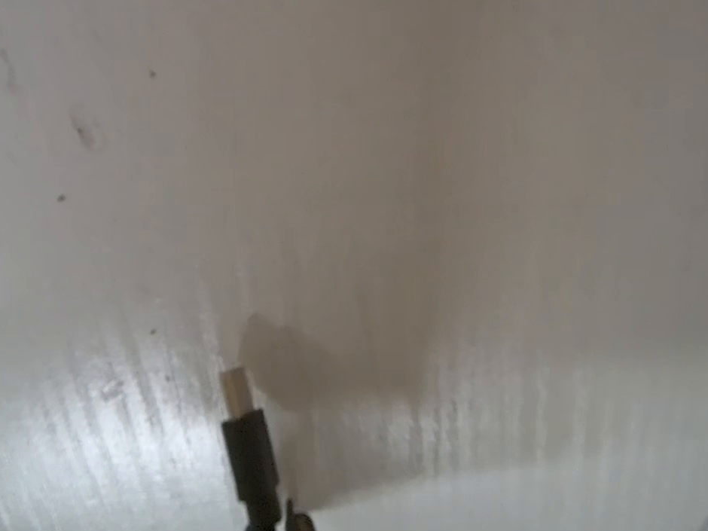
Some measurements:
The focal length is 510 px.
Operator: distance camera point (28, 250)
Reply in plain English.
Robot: It's 7.7 centimeters away.
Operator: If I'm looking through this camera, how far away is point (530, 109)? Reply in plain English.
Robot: Maybe 8.2 centimeters.
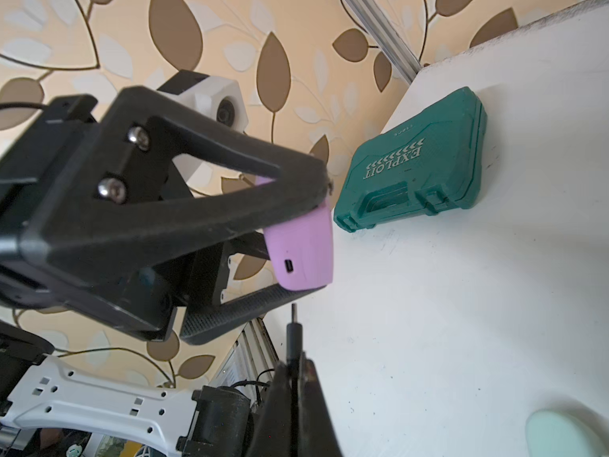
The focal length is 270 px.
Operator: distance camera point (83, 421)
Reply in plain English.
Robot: It's 28.6 centimeters away.
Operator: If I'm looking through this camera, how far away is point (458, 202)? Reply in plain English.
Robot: Maybe 35.8 centimeters.
